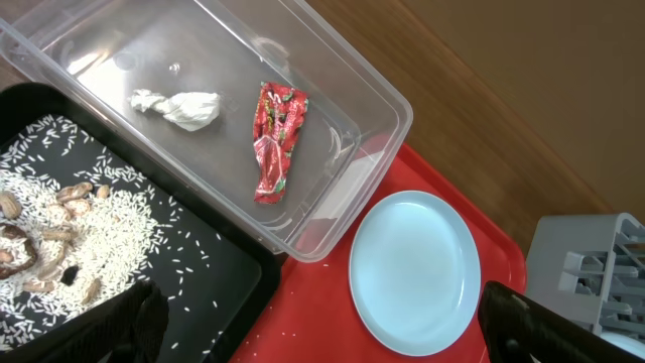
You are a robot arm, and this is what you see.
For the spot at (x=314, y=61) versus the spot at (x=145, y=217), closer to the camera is the spot at (x=145, y=217).
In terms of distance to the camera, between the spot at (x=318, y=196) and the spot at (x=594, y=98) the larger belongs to the spot at (x=594, y=98).
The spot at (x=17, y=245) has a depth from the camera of twenty-five centimetres.
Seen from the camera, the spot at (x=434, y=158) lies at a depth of forty-five centimetres.
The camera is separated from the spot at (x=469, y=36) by forty-eight centimetres.
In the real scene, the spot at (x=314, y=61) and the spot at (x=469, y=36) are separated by twenty-seven centimetres, point to point.
